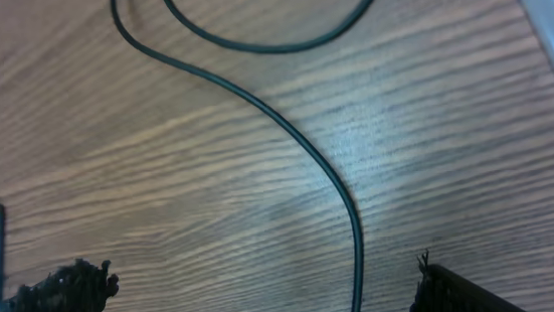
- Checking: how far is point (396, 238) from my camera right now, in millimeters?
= 176
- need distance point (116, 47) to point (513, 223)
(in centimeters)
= 28.0
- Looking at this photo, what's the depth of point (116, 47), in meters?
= 0.247
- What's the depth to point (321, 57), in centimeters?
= 19.8
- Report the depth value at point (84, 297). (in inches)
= 3.2
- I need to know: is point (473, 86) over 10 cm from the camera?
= Yes.
